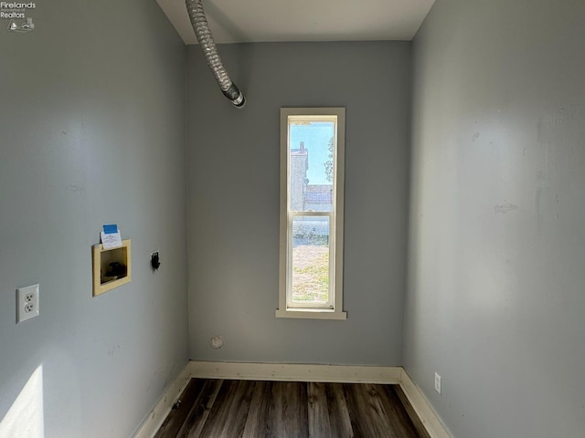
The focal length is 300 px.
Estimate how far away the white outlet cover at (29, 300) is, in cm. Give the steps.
Edges: (28, 285), (28, 319)
Physical size ≈ 11.5 cm
Size in pixels = 319 - 285 = 34 px
Depth = focal length * physical size / size in pixels = 300 * 11.5 / 34 = 101.5 cm
